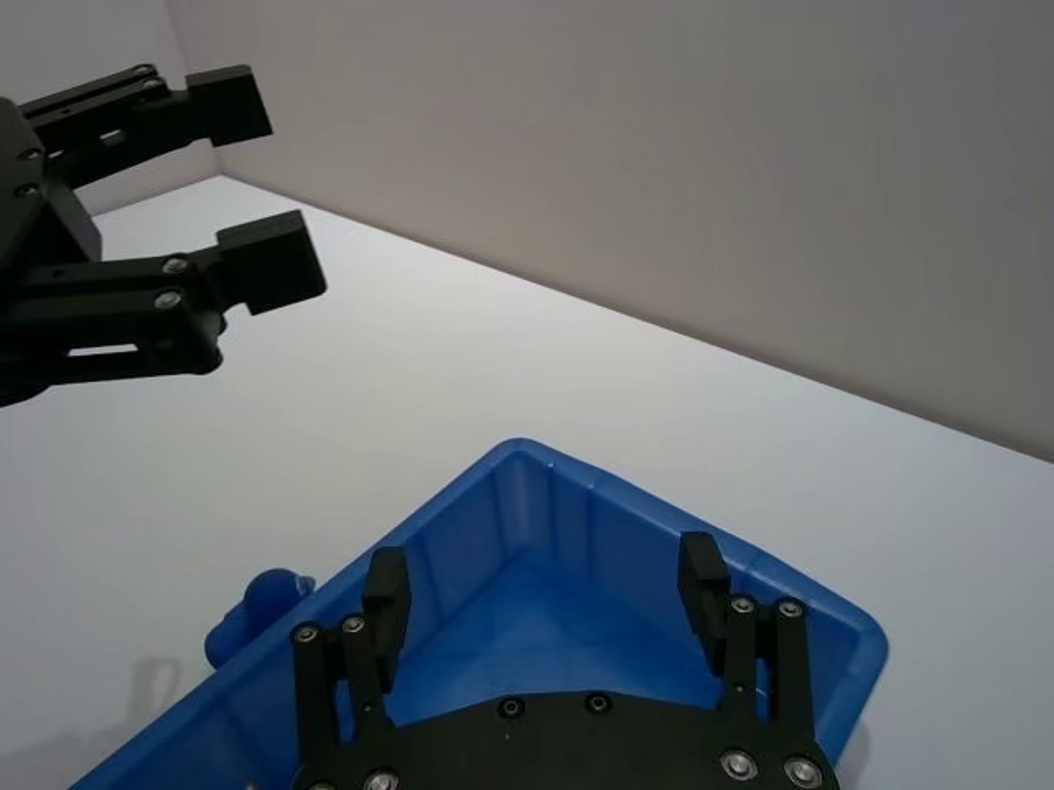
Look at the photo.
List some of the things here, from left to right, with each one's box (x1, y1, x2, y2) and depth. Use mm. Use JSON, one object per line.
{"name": "small blue object", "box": [74, 439, 888, 790], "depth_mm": 334}
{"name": "small blue object", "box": [204, 568, 315, 668], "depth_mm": 288}

